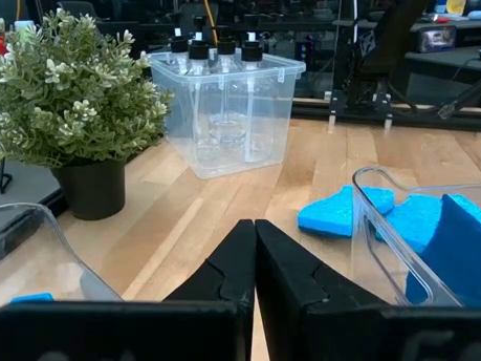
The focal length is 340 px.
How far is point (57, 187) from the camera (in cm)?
44.7
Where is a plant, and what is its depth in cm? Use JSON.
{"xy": [69, 110], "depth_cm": 30.5}
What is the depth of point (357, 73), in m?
0.65
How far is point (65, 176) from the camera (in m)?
0.37
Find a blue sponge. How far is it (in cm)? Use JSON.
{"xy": [475, 254], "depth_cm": 19.8}
